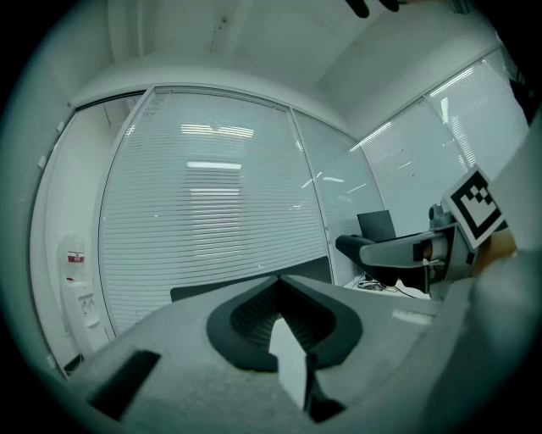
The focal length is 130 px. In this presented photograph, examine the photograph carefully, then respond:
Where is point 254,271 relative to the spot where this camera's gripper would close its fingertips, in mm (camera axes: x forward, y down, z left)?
(436, 210, 97)

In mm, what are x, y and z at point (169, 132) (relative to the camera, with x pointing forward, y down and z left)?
(528, -457, 588)

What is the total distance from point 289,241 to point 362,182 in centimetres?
116.7

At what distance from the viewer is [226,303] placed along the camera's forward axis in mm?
63

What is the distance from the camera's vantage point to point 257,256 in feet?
1.884

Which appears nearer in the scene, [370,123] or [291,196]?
[291,196]

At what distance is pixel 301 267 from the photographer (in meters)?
0.615

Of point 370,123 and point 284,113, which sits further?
point 370,123

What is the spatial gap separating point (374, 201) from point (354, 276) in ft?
3.158

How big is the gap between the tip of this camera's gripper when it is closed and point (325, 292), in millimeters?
44

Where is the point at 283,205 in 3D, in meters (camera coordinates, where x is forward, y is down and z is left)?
(0.708, -0.046, -0.051)

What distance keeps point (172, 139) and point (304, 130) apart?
1021 mm

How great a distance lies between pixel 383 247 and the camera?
12.2 cm

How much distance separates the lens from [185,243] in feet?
1.507

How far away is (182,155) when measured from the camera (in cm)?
53.7

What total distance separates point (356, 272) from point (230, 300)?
110.3cm

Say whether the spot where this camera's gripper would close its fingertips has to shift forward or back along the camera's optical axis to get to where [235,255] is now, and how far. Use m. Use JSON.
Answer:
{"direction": "forward", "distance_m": 0.425}

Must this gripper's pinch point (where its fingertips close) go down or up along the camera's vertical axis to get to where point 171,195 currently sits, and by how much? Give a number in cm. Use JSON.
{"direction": "up", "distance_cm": 13.5}

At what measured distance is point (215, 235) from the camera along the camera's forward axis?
52.1cm

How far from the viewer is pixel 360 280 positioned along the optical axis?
26.05 inches

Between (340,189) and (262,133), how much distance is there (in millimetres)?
759

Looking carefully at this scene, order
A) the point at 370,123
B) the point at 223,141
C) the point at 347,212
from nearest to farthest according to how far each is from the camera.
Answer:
the point at 223,141 < the point at 347,212 < the point at 370,123

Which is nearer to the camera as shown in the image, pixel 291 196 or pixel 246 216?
pixel 246 216

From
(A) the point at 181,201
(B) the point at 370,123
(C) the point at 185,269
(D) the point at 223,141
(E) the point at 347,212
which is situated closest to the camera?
(C) the point at 185,269

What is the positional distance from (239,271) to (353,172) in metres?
1.392

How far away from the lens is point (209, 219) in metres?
0.527

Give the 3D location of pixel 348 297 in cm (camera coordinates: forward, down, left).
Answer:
(6.5, 5.2, -4.6)
